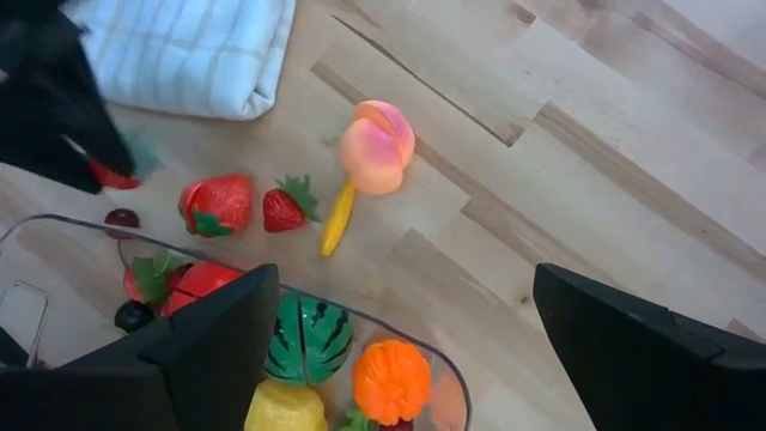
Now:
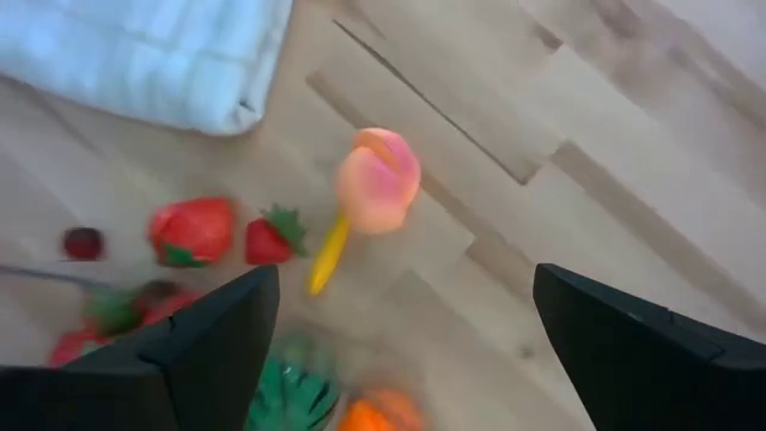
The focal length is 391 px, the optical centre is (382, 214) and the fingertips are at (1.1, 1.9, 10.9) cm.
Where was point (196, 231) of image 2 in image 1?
[221, 201]
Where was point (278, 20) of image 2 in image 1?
[284, 17]
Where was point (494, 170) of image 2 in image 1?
[483, 135]
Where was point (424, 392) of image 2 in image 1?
[429, 341]
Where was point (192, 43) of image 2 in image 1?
[211, 42]
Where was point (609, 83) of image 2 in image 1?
[582, 48]
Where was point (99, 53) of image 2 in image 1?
[133, 55]
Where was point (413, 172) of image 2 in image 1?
[408, 137]
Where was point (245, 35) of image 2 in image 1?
[257, 31]
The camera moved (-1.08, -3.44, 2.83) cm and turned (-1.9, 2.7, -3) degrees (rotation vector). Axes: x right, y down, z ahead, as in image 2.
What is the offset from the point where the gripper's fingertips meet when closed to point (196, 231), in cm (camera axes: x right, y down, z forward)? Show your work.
Match in image 1: (221, 201)
Lens distortion: small
Without the rotation = (221, 201) rotated by (1.9, -2.7, 3) degrees = (200, 178)
Parallax in y = 178 - 231 = -53 px
Pixels from centre = 178 - 214 = -36 px
Depth = (focal length * move down - pixels from centre * move ahead) / parallax = (391 * (-3.44) - (-36) * 2.83) / (-53) = (-1345.04 - (-101.88)) / (-53) = -1243.16 / (-53) = 23.5 cm
Right of the camera = (x - centre x) * depth / focal length = (196 - 382) * 23.5 / 391 = -11.2 cm
Down from the camera = (y - centre y) * depth / focal length = (231 - 214) * 23.5 / 391 = 1.0 cm
From the fingertips = (right, down, depth) - fingertips = (-11.2, 1.0, 23.5) - (1.1, 1.9, 10.9) = (-12.3, -0.9, 12.6) cm
If I closed now, would that point be between the fingertips? no
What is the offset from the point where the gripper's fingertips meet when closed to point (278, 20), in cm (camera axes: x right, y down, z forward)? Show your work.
Match in image 1: (284, 17)
Lens distortion: small
Without the rotation = (284, 17) rotated by (1.9, -2.7, 3) degrees = (273, -8)
Parallax in y = -8 - 20 = -28 px
Pixels from centre = -8 - 214 = -222 px
Depth = (focal length * move down - pixels from centre * move ahead) / parallax = (391 * (-3.44) - (-222) * 2.83) / (-28) = (-1345.04 - (-628.26)) / (-28) = -716.78 / (-28) = 25.6 cm
Right of the camera = (x - centre x) * depth / focal length = (278 - 382) * 25.6 / 391 = -6.8 cm
Down from the camera = (y - centre y) * depth / focal length = (20 - 214) * 25.6 / 391 = -12.7 cm
From the fingertips = (right, down, depth) - fingertips = (-6.8, -12.7, 25.6) - (1.1, 1.9, 10.9) = (-7.9, -14.6, 14.7) cm
If I closed now, would that point be between the fingertips? no
